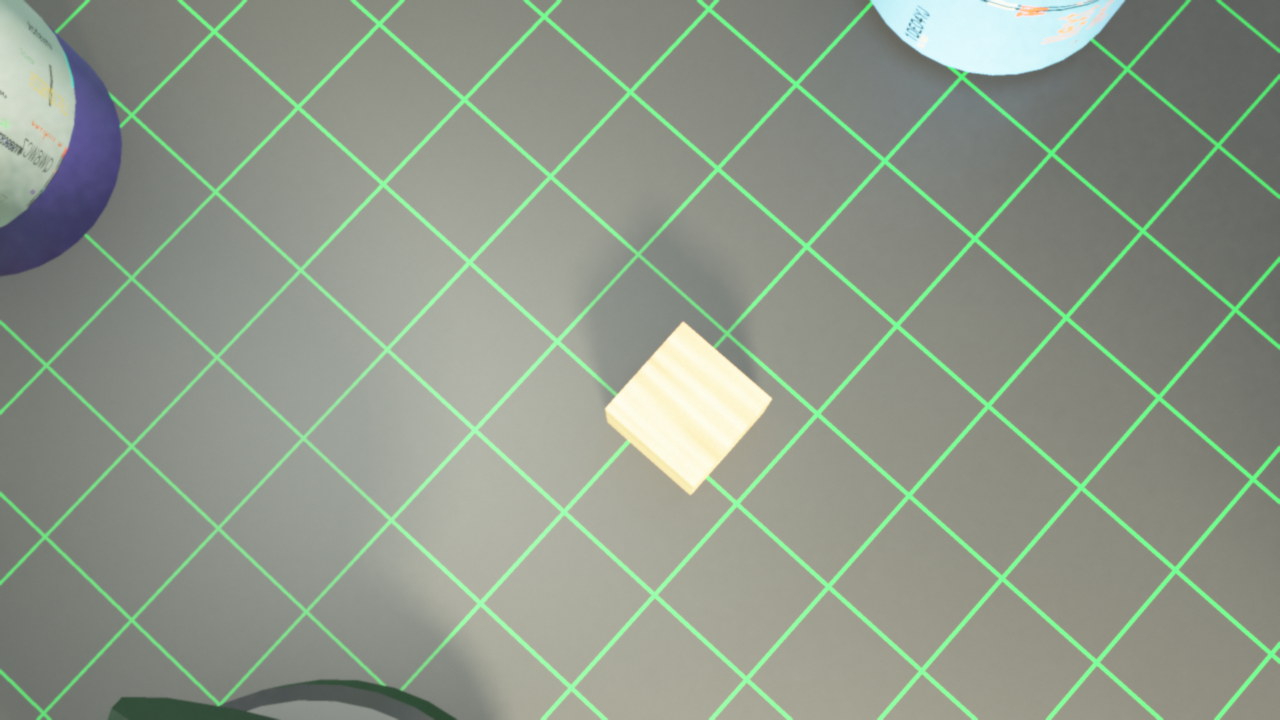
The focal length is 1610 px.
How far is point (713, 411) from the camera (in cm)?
43.3
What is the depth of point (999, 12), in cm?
42.7
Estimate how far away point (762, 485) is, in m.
0.461
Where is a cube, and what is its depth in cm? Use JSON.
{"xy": [686, 408], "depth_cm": 43.3}
